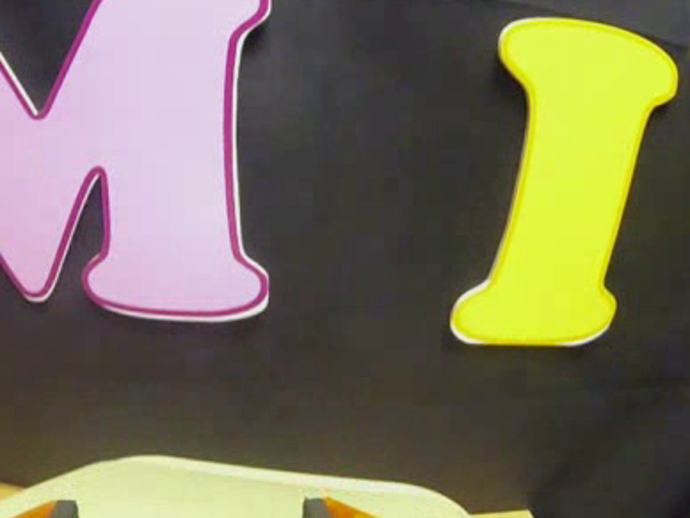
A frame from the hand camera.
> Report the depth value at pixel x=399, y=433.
Approx. 51.0 centimeters
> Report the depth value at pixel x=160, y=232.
Approx. 40.4 centimeters
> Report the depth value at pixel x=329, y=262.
Approx. 42.8 centimeters
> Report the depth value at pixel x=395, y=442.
Approx. 51.6 centimeters
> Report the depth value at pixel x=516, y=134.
Approx. 39.6 centimeters
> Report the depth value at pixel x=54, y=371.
Approx. 45.6 centimeters
